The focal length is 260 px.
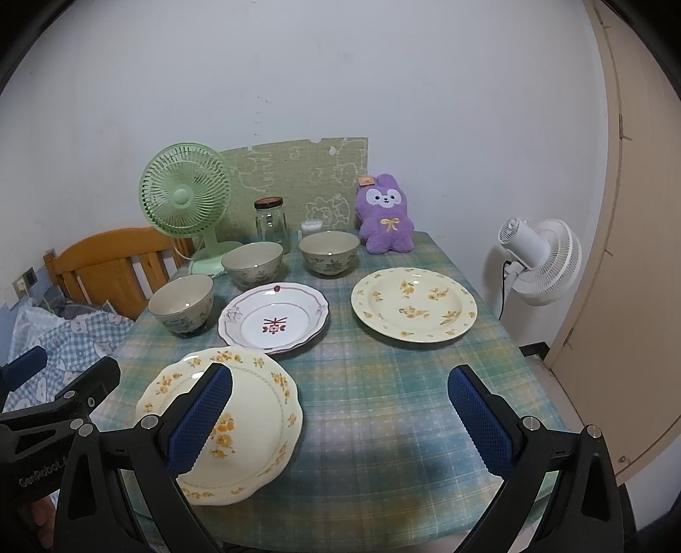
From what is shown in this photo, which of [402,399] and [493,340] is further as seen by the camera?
[493,340]

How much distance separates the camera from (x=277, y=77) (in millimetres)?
505

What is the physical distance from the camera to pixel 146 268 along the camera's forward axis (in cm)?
74.5

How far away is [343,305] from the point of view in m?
0.459

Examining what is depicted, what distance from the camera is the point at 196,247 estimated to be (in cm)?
75.4

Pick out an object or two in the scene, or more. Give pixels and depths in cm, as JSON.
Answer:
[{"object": "red motif", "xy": [275, 317], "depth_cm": 42.5}, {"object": "white fan", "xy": [541, 260], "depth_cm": 59.2}]

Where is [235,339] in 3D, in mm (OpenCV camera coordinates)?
(-150, 70, 354)

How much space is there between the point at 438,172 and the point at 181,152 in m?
0.661

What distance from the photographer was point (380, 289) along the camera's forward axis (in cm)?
45.8

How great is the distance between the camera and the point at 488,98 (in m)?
0.527

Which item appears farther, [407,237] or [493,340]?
[407,237]

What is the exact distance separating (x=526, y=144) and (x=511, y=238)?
366 mm

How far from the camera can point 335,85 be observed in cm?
53.0

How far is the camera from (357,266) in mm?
580

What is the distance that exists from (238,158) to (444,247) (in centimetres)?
68.2

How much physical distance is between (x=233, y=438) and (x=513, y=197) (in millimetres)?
963

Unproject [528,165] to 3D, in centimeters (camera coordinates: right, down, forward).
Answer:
(63.7, -42.2, 63.2)

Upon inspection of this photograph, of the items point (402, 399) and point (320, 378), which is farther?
point (320, 378)
